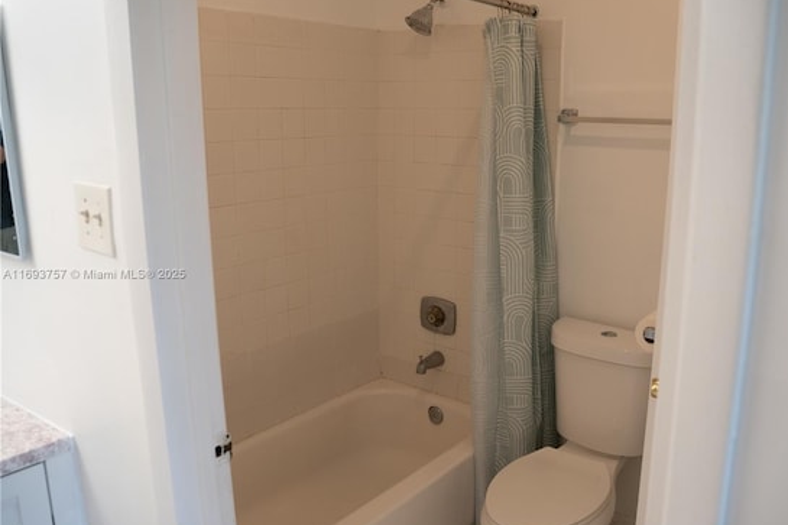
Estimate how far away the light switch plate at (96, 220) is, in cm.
117.1
